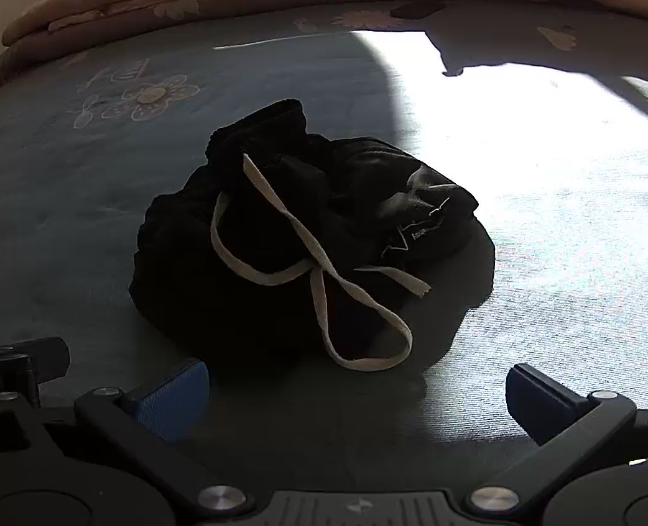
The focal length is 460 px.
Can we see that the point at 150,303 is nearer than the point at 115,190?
Yes

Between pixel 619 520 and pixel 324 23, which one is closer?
pixel 619 520

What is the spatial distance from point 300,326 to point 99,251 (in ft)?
0.81

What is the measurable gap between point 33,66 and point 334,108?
114.6 centimetres

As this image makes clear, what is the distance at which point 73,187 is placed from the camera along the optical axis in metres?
0.53

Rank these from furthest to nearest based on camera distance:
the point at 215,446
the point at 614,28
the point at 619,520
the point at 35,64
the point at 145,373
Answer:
the point at 35,64 > the point at 614,28 > the point at 145,373 > the point at 215,446 > the point at 619,520

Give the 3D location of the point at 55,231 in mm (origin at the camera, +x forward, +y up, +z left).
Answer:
(468, 35, 308)

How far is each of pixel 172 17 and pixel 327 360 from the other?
107.8 centimetres

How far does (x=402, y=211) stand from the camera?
354 millimetres

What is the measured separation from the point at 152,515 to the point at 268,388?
257 mm

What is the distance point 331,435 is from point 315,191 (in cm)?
16.1

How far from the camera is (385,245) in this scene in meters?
0.34

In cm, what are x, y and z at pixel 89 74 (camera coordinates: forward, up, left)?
(88.5, 41.5, 53.0)

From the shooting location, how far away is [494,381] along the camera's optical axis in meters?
0.28

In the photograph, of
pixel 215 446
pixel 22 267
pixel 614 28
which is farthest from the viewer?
pixel 614 28

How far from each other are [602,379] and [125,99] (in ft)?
2.58

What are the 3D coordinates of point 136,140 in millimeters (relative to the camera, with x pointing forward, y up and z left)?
(588, 166, 259)

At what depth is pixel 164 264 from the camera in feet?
1.10

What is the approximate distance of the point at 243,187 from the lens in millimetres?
322

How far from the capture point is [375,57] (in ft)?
2.28

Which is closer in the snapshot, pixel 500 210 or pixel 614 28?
pixel 500 210

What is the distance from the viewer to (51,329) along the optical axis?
0.37 meters

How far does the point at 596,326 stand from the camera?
0.971 ft
